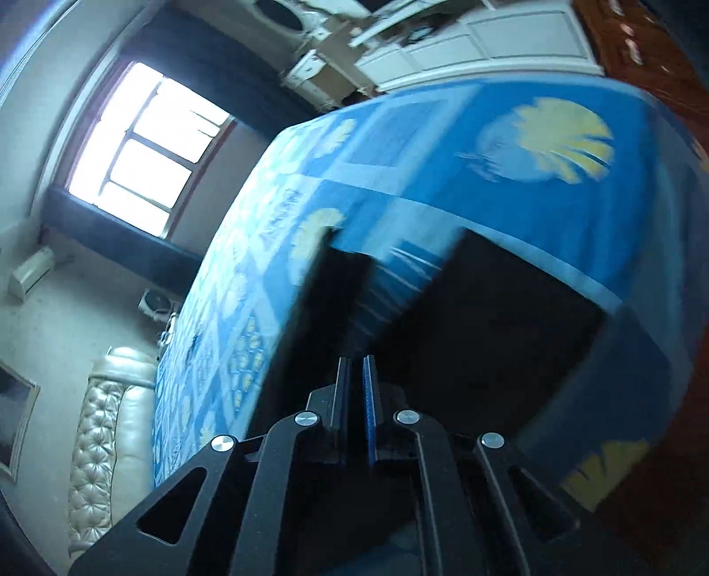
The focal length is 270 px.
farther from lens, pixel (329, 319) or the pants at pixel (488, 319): Pixel (329, 319).
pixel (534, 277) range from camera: 14.9cm.
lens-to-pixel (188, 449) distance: 56.6cm.
